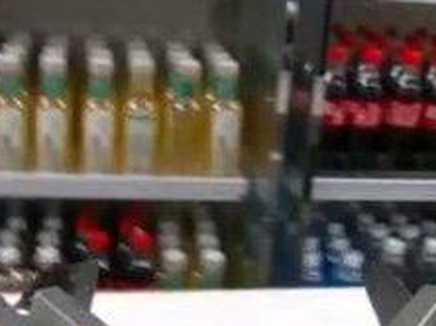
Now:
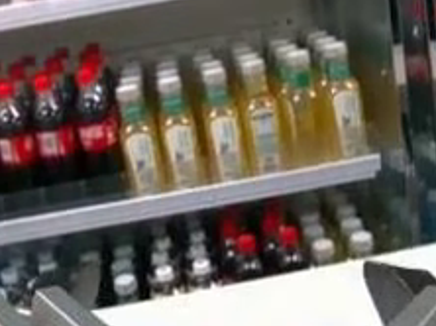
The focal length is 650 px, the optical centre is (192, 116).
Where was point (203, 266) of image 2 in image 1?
[50, 254]
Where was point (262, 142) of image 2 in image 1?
[135, 142]
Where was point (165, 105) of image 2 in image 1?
[45, 84]
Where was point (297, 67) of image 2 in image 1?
[186, 76]
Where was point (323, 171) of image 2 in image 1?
[190, 184]
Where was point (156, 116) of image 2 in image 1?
[32, 93]
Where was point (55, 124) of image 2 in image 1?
out of view
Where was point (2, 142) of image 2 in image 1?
out of view
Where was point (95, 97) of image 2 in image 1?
out of view
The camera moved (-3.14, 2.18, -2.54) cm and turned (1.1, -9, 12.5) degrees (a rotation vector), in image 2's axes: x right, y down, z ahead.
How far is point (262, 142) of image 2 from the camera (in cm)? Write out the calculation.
Same point in image 1: (135, 142)
Lens distortion: small
Corrected for the turn = (135, 142) rotated by (-1.1, 9, -12.5) degrees = (245, 155)
Parallax in x = 245 - 262 = -17 px
Pixels from centre = 245 - 192 = 53 px
Depth = (focal length * move right - pixels from centre * move ahead) / parallax = (650 * (-3.14) - 53 * (-2.54)) / (-17) = (-2041 - (-134.62)) / (-17) = -1906.38 / (-17) = 112.1 cm
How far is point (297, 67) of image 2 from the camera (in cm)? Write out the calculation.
Same point in image 1: (186, 76)
Lens distortion: small
Corrected for the turn = (186, 76) rotated by (-1.1, 9, -12.5) degrees = (281, 79)
Parallax in x = 281 - 297 = -16 px
Pixels from centre = 281 - 192 = 89 px
Depth = (focal length * move right - pixels from centre * move ahead) / parallax = (650 * (-3.14) - 89 * (-2.54)) / (-16) = (-2041 - (-226.06)) / (-16) = -1814.94 / (-16) = 113.4 cm
